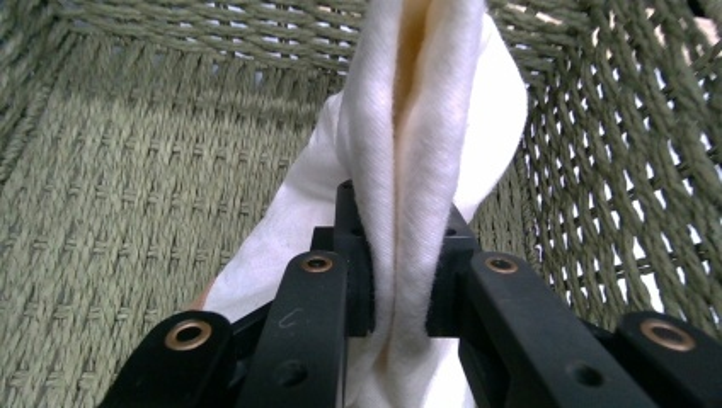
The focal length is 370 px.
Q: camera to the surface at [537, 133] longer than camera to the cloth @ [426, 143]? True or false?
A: true
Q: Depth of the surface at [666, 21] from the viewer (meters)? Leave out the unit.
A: 0.127
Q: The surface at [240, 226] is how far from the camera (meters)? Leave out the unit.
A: 0.171
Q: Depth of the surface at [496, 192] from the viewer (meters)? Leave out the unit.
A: 0.206
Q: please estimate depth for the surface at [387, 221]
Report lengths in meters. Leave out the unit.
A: 0.081
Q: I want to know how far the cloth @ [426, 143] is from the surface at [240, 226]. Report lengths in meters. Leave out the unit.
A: 0.122
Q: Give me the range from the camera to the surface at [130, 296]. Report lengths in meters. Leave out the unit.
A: 0.152
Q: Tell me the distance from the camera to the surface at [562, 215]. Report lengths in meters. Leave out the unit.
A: 0.173
